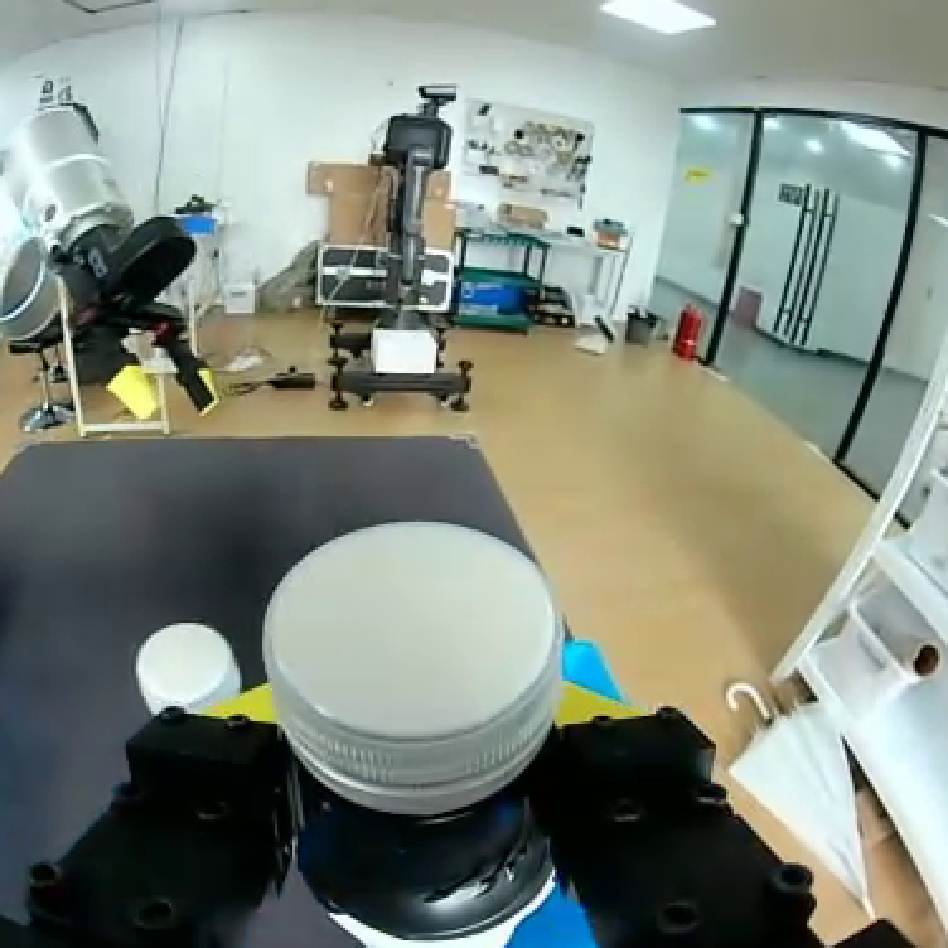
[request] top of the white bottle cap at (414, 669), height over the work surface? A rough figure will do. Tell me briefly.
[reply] It reaches 0.30 metres.
